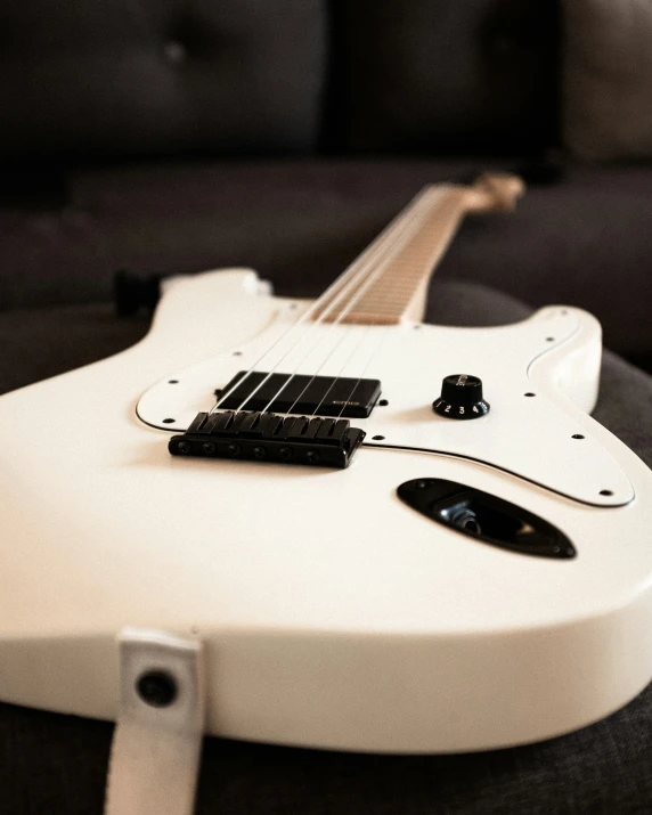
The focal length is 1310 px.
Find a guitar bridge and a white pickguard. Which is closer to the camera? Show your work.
Guitar bridge: at (270, 438), depth ~ 65.2 cm
White pickguard: at (421, 385), depth ~ 72.7 cm
Depths: 65.2 < 72.7
Closer to the camera: guitar bridge
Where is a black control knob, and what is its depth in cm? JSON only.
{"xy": [461, 398], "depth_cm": 68.0}
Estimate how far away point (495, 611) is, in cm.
54.7
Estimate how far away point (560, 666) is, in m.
0.548
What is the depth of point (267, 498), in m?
0.618
